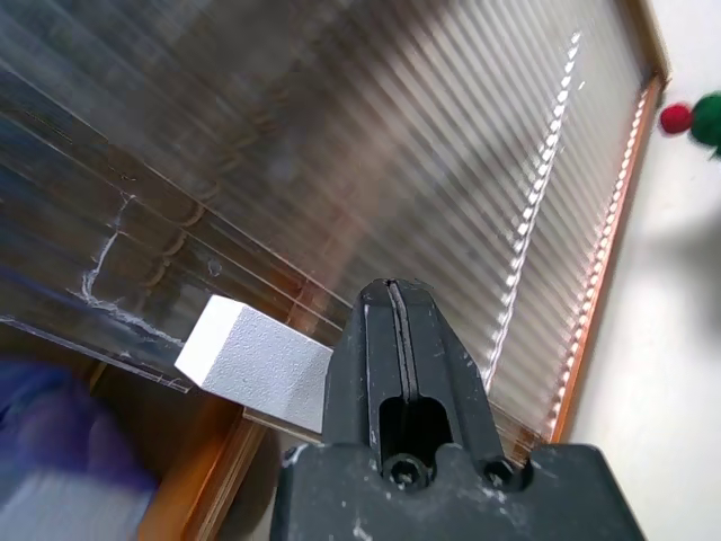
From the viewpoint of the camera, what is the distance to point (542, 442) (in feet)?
0.60

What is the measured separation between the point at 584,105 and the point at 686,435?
0.15 m

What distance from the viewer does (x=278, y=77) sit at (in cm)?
11.8

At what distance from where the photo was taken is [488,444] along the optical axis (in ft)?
0.22

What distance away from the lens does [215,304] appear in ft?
0.32

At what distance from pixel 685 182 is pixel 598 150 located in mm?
59

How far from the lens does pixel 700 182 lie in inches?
8.79

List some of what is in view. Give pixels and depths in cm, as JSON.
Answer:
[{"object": "white handle", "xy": [252, 364], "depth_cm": 8.8}]

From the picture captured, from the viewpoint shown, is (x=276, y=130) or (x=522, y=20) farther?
(x=522, y=20)

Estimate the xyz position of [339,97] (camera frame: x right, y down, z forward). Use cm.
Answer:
(-0.6, -5.2, 13.1)

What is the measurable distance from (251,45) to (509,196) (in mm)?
111

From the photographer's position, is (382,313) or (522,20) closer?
(382,313)

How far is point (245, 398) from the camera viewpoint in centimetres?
8.7

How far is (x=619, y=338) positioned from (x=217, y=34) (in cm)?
20.9

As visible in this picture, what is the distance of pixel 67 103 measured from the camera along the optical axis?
0.09 meters

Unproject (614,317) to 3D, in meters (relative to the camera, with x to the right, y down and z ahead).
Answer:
(0.125, 0.022, 0.217)

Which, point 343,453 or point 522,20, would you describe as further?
point 522,20

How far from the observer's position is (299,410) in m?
0.09
